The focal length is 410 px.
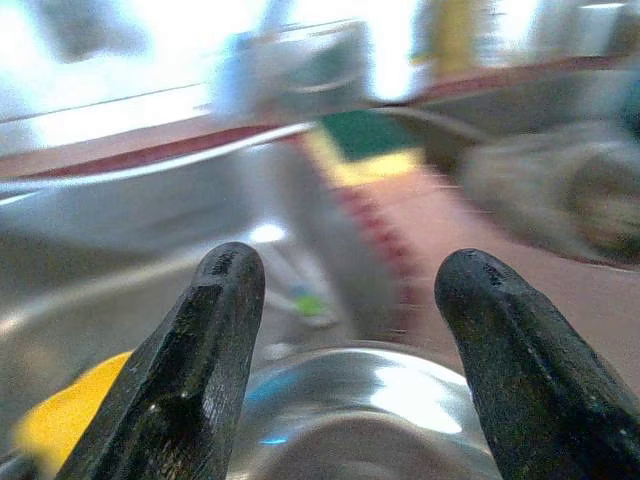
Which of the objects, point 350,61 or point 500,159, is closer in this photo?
point 350,61

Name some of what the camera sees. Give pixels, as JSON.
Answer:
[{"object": "yellow lid", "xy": [55, 420]}]

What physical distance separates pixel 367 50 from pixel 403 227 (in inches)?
9.32

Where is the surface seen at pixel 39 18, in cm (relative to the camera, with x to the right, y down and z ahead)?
(-28.2, -21.9, 39.9)

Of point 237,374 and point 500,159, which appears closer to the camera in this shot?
point 237,374

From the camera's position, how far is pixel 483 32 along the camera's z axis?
53.7cm

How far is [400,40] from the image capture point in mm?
438

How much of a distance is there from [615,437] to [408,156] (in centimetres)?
32.0

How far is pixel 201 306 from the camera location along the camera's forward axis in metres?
0.074

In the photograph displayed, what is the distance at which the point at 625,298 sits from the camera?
9.23 inches

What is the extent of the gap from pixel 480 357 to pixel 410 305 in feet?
0.539

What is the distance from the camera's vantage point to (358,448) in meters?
0.182

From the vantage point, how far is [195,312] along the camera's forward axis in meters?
0.073

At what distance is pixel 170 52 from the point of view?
455 millimetres

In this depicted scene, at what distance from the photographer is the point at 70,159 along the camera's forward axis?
44.3 centimetres

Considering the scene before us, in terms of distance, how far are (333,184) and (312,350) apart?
204 millimetres

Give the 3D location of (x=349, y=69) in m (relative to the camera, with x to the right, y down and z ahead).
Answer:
(0.027, -0.178, 0.423)

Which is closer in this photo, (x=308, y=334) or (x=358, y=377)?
(x=358, y=377)
